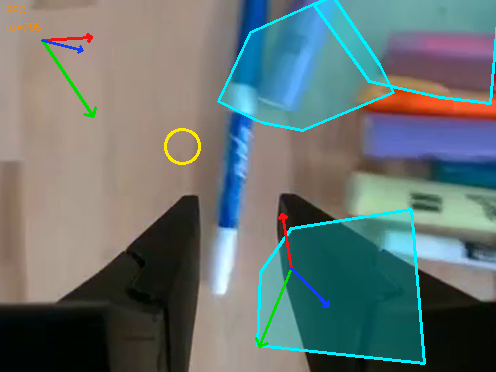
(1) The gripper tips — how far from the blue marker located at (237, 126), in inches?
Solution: 3.0 inches
